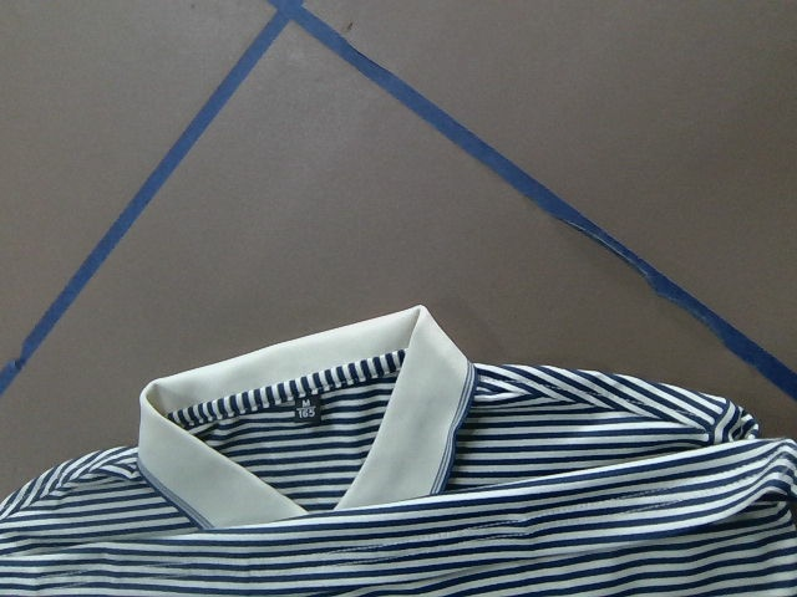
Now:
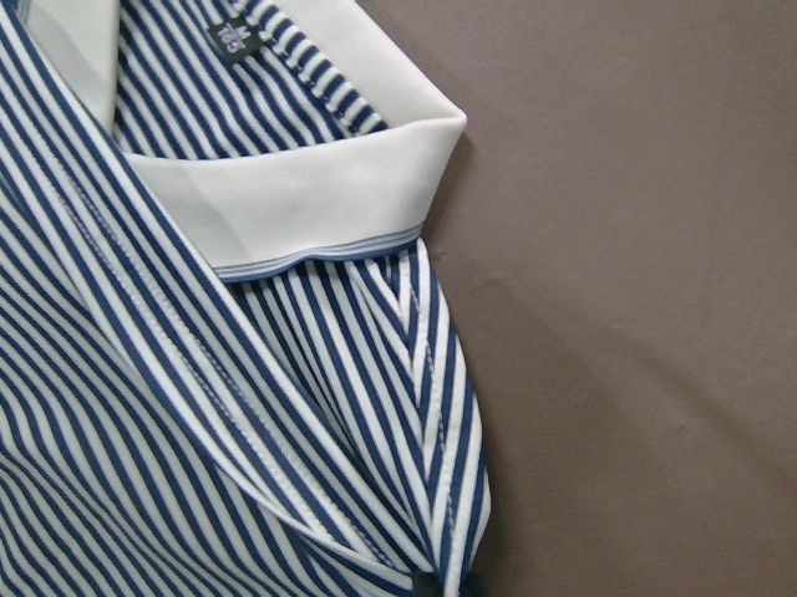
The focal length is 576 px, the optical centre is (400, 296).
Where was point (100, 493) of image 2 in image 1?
out of view
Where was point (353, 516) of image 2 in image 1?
out of view
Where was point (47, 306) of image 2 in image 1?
out of view
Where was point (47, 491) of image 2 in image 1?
out of view
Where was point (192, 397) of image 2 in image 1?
out of view
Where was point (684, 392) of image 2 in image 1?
out of view
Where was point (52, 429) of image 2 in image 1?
out of view
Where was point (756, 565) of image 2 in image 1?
out of view
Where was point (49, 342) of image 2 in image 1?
out of view
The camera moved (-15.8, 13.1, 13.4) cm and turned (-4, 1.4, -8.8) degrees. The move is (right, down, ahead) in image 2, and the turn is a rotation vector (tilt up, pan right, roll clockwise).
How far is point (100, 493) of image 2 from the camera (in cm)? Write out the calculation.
Same point in image 1: out of view, so can't triangulate
Estimated depth ≈ 19.2 cm
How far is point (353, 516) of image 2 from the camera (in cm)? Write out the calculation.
Same point in image 1: out of view, so can't triangulate
Estimated depth ≈ 16.7 cm
